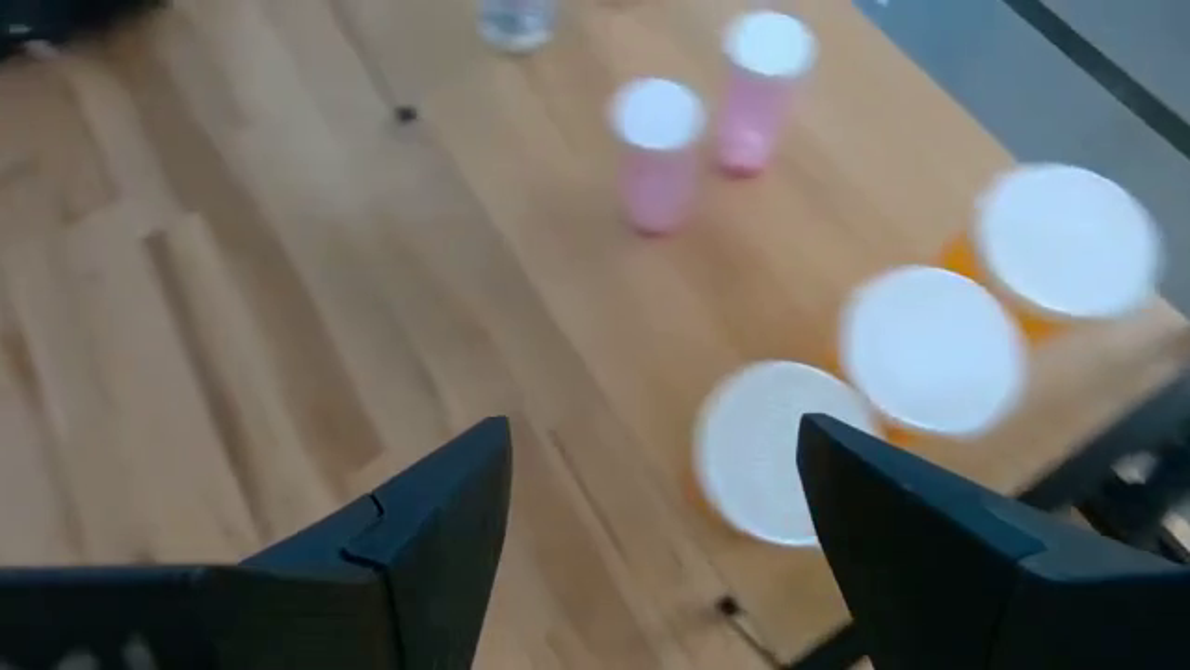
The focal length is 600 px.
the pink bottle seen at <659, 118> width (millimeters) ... 24
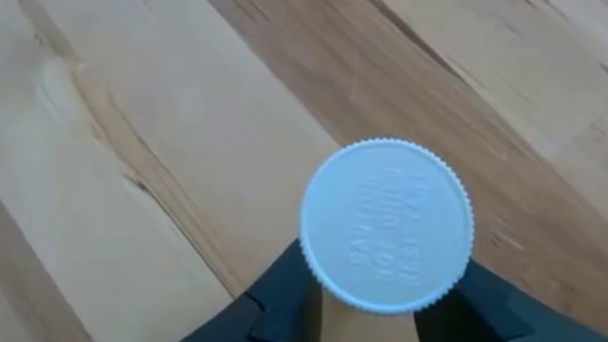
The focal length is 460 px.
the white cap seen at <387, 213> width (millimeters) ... 25
